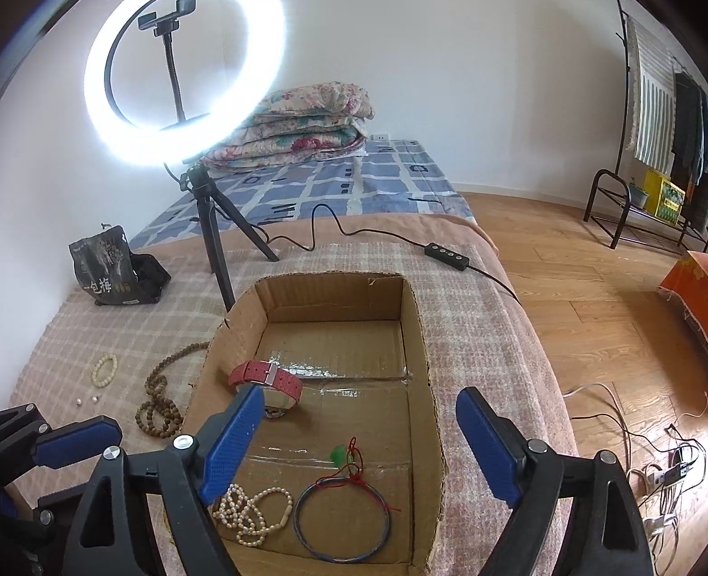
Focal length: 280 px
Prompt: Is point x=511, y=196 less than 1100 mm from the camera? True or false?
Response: False

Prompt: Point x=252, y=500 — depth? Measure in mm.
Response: Approx. 157 mm

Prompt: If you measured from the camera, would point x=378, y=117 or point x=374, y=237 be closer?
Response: Point x=374, y=237

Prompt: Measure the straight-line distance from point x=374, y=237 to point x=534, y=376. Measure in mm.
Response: Approx. 321 mm

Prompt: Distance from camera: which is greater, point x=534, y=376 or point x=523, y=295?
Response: Point x=523, y=295

